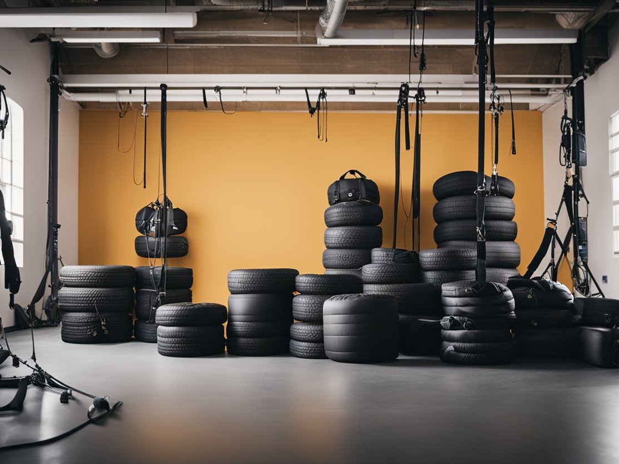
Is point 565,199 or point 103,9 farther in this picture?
point 565,199

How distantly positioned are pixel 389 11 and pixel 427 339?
4.69 metres

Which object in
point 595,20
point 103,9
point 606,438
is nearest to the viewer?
point 606,438

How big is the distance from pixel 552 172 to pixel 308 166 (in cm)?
372

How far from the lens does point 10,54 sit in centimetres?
719

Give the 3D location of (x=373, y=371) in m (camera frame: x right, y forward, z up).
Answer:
(0.48, 4.58, -1.05)

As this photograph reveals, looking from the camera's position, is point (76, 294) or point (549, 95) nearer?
point (76, 294)

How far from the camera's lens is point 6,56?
7.07m

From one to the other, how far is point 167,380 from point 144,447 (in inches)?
66.9

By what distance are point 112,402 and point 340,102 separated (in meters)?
7.12

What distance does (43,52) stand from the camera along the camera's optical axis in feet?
27.2

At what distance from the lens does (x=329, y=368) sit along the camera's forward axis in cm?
471

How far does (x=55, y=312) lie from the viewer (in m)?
8.18

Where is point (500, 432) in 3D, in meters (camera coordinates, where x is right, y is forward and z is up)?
(0.87, 2.76, -0.91)

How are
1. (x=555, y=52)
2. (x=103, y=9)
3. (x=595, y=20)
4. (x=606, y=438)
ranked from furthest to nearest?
(x=555, y=52), (x=595, y=20), (x=103, y=9), (x=606, y=438)

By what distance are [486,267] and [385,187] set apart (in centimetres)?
270

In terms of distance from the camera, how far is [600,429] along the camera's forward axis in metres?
2.82

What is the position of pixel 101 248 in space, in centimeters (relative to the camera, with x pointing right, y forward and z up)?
(-321, 933, -25)

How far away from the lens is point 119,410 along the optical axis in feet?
10.5

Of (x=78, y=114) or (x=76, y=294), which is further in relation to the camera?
(x=78, y=114)

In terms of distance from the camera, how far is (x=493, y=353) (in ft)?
16.0

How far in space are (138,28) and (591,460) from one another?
21.2 ft

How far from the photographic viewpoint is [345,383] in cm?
403
